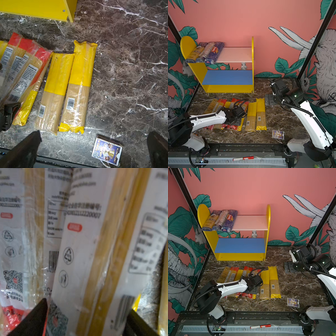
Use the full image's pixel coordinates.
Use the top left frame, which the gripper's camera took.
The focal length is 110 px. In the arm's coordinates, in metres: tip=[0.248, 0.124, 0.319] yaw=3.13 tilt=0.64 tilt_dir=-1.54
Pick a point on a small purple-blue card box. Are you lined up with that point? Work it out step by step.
Small purple-blue card box: at (107, 151)
Spot straight below the gripper: (95, 104)
Gap right in the picture: about 0.041 m
Gap up in the picture: about -0.141 m
Picture right, in the arm's axes = (cos(yaw), sin(yaw)) = (cos(3.13), sin(3.13)) = (-1.000, 0.012)
Picture up, in the arm's axes = (-sin(yaw), cos(yaw)) = (-0.012, -1.000)
Move = gap right * picture right + gap up * picture up = 0.041 * (-1.000, 0.012) + (-0.141) * (-0.012, -1.000) = (-0.039, 0.141) m
Goal = tip + move = (0.248, 0.124) + (-0.039, 0.141) = (0.209, 0.265) m
Length of the move = sqrt((-0.039)^2 + 0.141^2) = 0.146 m
Lined up (within 0.02 m)? 0.146 >= 0.02, so no
